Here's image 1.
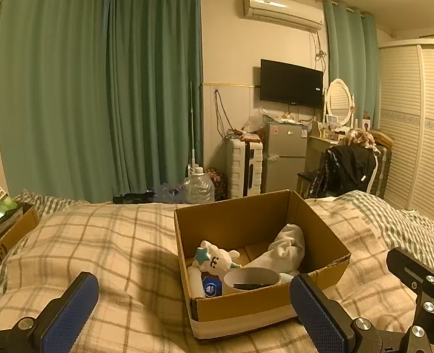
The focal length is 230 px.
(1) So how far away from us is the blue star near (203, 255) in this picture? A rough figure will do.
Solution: Approx. 36 cm.
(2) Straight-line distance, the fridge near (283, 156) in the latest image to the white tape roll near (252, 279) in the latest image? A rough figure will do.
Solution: Approx. 185 cm.
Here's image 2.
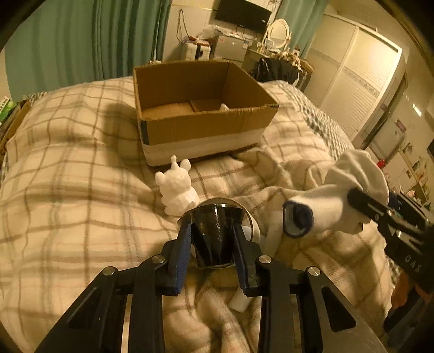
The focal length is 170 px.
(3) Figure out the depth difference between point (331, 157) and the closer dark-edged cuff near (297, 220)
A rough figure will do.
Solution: Approx. 17 cm.
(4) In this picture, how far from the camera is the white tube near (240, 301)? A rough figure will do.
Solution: Approx. 14 cm.
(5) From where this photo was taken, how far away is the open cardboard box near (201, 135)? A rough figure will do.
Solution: Approx. 22 cm.
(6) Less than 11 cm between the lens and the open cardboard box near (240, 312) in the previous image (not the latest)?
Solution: No.
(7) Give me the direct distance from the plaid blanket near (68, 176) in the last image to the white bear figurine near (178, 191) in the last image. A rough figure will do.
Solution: Approx. 15 cm.
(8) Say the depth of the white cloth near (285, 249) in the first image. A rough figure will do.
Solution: Approx. 34 cm.
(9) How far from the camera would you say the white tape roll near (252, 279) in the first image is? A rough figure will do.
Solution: Approx. 32 cm.
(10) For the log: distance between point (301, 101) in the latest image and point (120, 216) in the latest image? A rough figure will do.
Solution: Approx. 50 cm.
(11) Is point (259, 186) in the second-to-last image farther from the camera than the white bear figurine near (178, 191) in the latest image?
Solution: Yes.
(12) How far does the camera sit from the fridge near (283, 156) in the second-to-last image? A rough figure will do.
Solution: Approx. 205 cm.
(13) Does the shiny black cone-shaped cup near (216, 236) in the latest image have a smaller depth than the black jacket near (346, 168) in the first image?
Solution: Yes.
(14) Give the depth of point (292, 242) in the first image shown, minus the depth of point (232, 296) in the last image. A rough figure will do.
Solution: 19 cm.
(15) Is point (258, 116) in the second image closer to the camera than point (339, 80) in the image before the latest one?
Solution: Yes.
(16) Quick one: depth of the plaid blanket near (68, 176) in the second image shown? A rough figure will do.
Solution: Approx. 15 cm.
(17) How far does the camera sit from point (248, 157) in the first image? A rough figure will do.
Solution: Approx. 197 cm.
